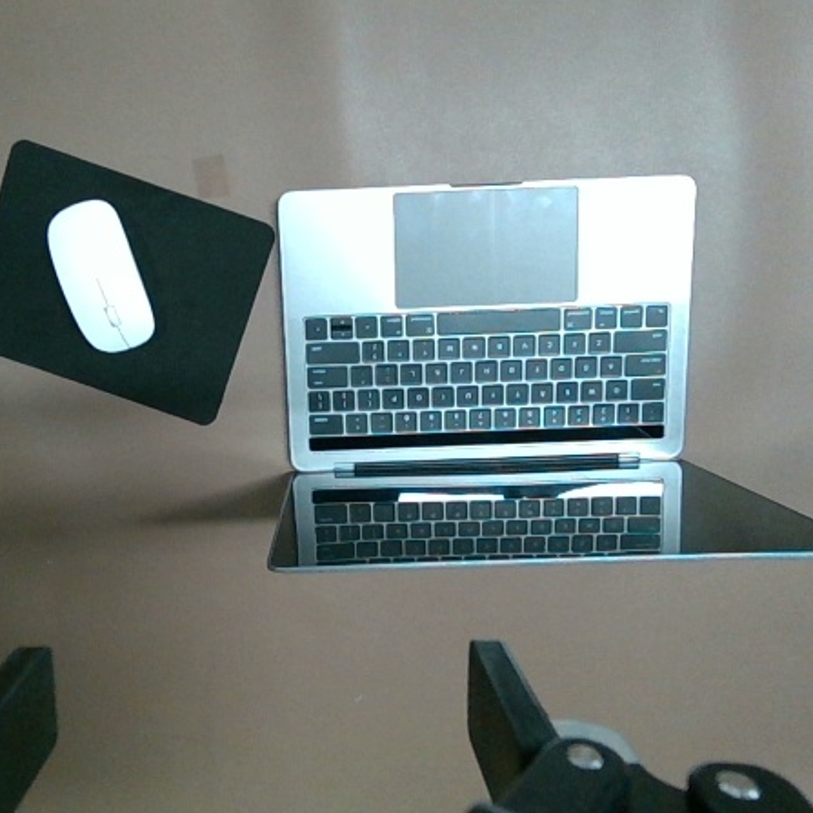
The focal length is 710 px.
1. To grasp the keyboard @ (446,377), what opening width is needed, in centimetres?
About 10.0 centimetres across.
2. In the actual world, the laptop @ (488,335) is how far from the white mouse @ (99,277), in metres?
My estimate is 0.290 metres.
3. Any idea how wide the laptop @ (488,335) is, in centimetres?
I'd put it at 30.3 centimetres.
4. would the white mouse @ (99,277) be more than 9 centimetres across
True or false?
false
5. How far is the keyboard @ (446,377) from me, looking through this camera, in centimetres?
That's 53.4 centimetres.
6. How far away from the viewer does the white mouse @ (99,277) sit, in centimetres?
Its depth is about 51.2 centimetres.
